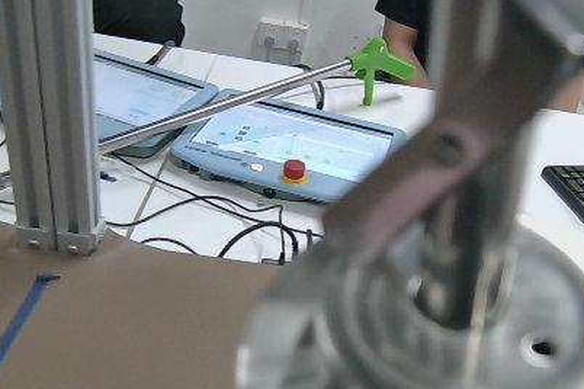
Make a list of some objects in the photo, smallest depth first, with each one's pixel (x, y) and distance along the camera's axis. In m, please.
blue teach pendant tablet: [275, 148]; 0.937 m
metal rod: [253, 95]; 0.974 m
green plastic clamp handle: [375, 57]; 1.111 m
white wall socket: [272, 34]; 2.486 m

